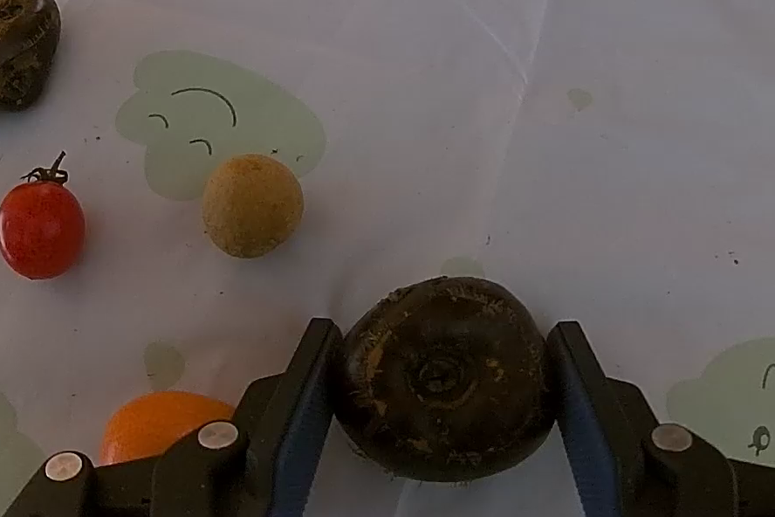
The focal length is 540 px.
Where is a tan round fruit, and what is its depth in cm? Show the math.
Pixel: (252, 205)
Endpoints: (253, 154), (253, 258)
Size in pixels = 258 - 154 = 104 px
Physical size ≈ 2.4 cm
Distance = focal length × physical size / size in pixels = 540 × 2.4 / 104 = 12.5 cm
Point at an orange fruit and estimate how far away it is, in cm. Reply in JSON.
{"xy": [158, 422], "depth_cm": 9.0}
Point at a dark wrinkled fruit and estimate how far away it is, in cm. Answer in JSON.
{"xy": [2, 52], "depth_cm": 12.2}
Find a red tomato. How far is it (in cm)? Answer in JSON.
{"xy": [40, 230], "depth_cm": 10.6}
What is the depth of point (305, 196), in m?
0.133
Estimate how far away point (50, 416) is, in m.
0.105
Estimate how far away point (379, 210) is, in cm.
13.3
